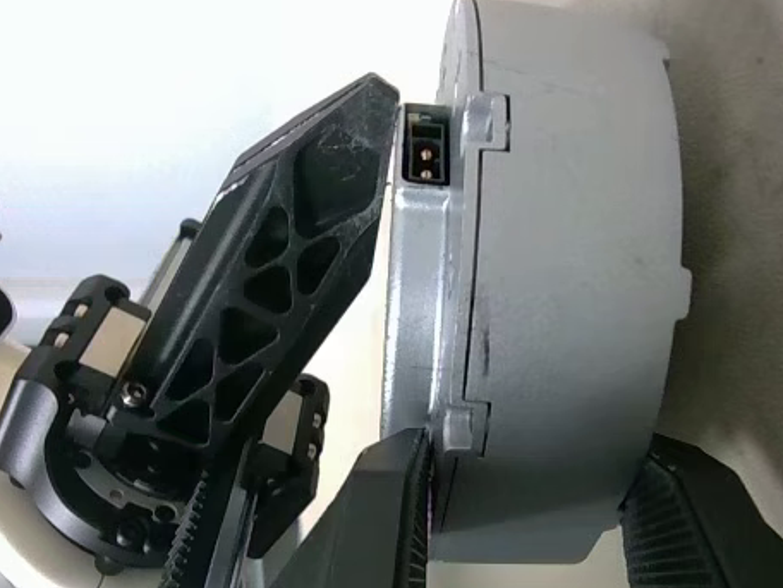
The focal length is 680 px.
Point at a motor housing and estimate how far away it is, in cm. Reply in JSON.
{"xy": [572, 305], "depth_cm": 7.7}
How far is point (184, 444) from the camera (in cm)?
12.6
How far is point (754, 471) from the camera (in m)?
0.096
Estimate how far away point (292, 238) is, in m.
0.103
